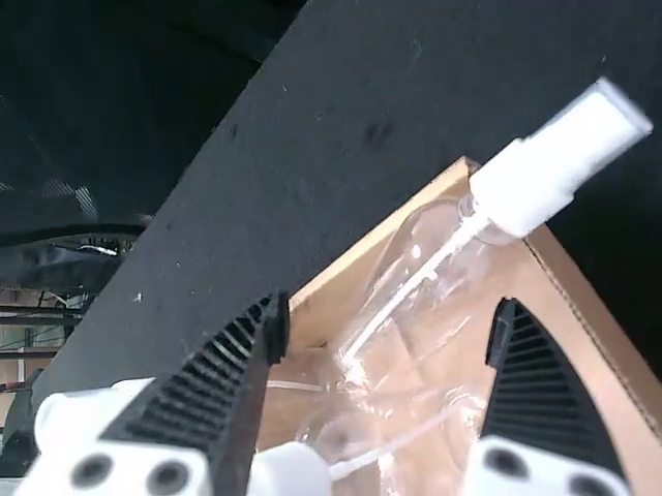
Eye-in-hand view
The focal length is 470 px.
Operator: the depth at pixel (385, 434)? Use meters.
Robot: 0.223 m, roughly.
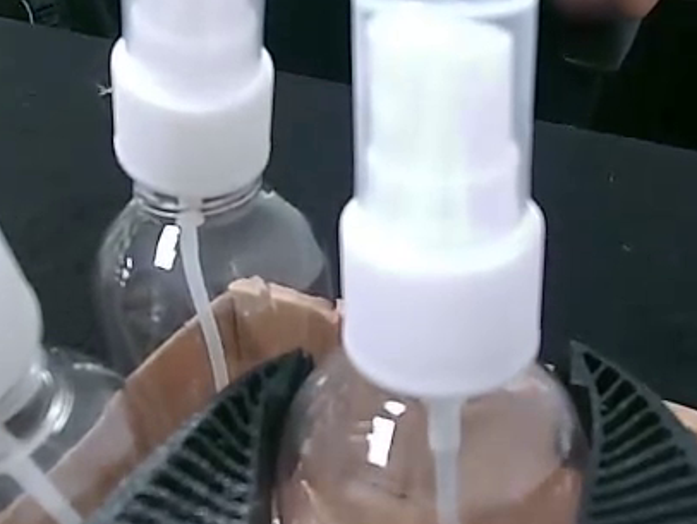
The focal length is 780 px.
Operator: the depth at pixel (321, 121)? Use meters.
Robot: 0.304 m, roughly.
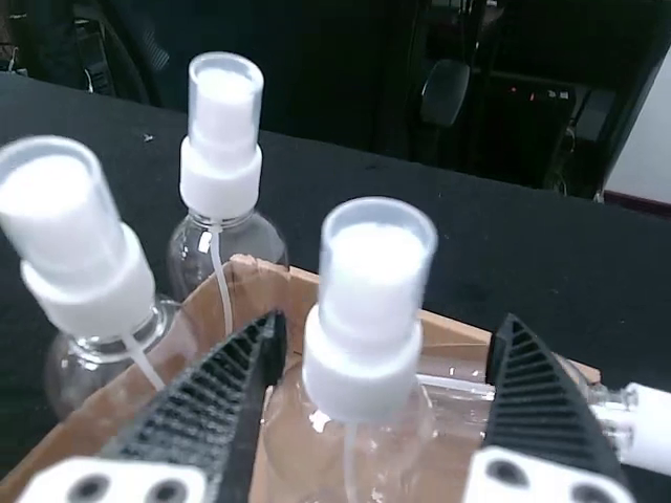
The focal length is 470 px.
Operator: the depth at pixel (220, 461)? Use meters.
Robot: 0.081 m, roughly.
